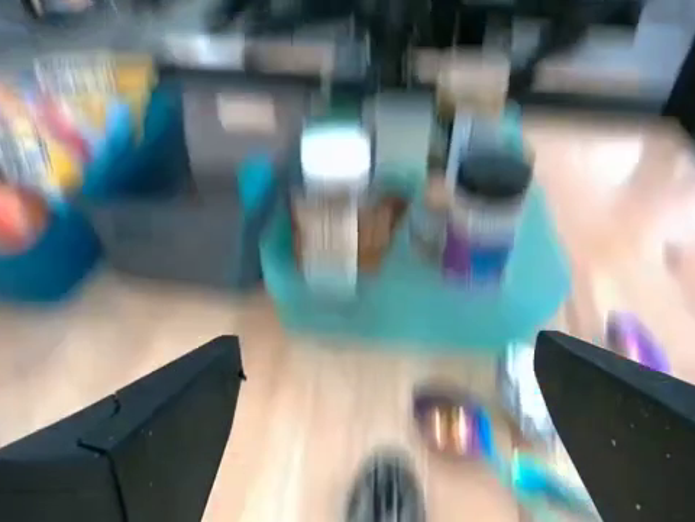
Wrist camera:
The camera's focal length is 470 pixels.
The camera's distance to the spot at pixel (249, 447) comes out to 26 cm.
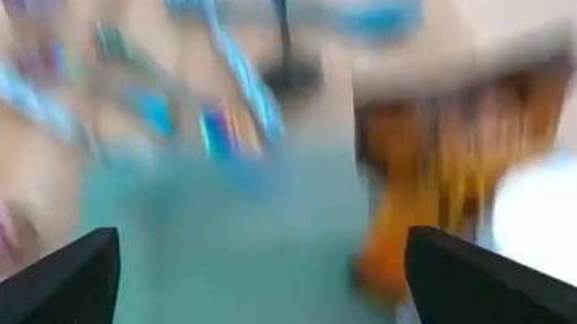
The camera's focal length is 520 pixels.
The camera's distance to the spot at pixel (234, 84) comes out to 33 cm.
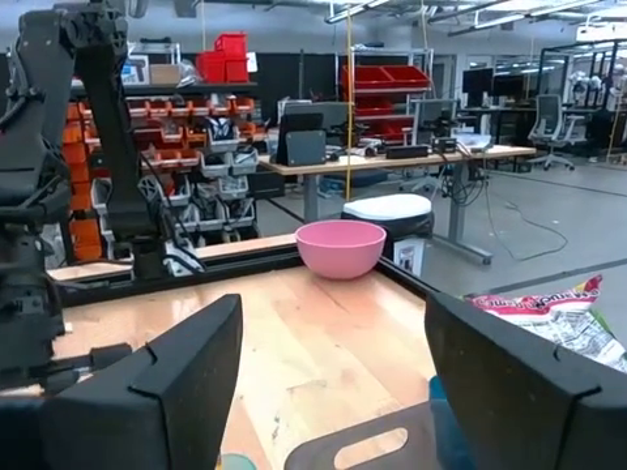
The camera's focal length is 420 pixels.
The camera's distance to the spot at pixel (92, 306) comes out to 62 cm.
